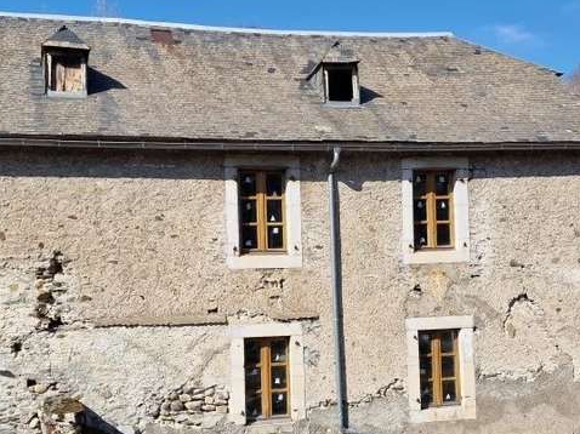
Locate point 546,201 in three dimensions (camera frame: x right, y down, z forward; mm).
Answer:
(4054, -230, 11713)

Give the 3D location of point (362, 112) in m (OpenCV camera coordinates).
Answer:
(1.16, -1.62, 12.05)

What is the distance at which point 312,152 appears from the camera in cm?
1115

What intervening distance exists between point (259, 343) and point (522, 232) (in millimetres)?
4447

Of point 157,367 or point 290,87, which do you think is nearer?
point 157,367

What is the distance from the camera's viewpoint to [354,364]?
10.8m

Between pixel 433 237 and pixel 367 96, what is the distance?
271 cm

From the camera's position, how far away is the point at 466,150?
450 inches

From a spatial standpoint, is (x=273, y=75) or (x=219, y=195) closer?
(x=219, y=195)

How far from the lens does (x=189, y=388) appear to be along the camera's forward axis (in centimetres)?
1027

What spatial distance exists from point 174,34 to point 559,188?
23.1 ft

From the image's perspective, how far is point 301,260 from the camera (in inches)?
430

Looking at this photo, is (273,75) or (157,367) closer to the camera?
(157,367)

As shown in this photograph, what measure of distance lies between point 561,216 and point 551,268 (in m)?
0.85

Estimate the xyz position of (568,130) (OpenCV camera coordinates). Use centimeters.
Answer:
(443, -136, 1192)

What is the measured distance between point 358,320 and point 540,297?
2.96 metres

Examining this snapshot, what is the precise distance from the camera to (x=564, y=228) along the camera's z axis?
1167 cm

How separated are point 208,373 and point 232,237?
198 cm

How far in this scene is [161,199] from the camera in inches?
420

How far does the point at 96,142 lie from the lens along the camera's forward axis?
10.3m

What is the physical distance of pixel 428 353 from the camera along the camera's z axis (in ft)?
36.4
